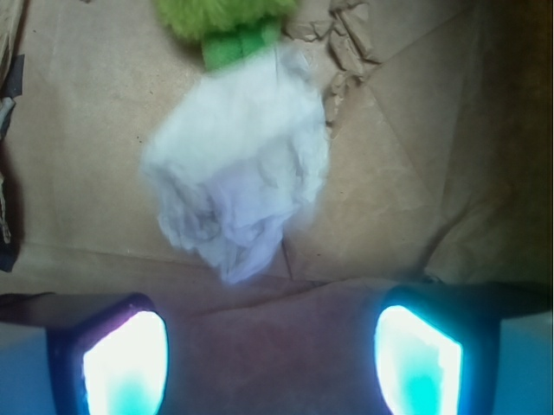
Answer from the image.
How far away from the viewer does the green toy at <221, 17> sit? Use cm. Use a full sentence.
The green toy at <221, 17> has a depth from the camera of 7.5 centimetres.
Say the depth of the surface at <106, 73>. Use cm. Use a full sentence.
The range from the camera to the surface at <106, 73> is 9.2 centimetres.
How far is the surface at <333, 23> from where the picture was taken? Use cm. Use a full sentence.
In this image, the depth of the surface at <333, 23> is roughly 9.4 centimetres.
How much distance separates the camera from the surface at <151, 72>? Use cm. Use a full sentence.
The z-distance from the camera to the surface at <151, 72> is 9.4 centimetres.
